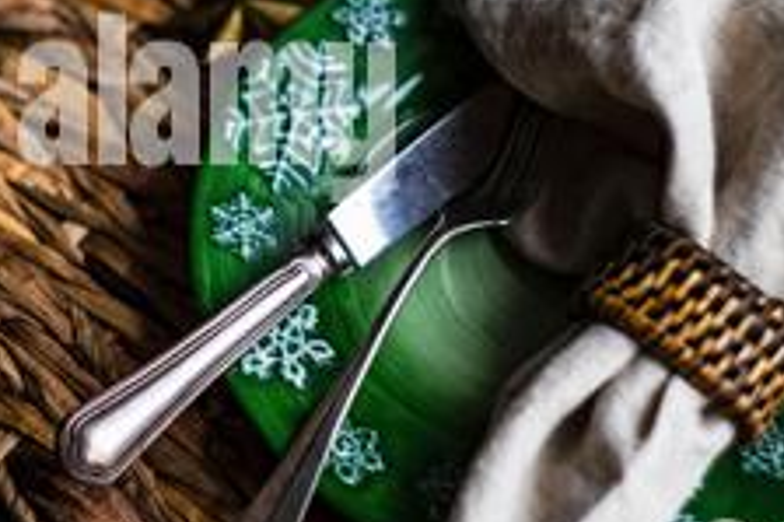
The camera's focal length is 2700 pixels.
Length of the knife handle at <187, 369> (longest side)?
In the real world, the longest dimension of the knife handle at <187, 369> is about 0.095 m.
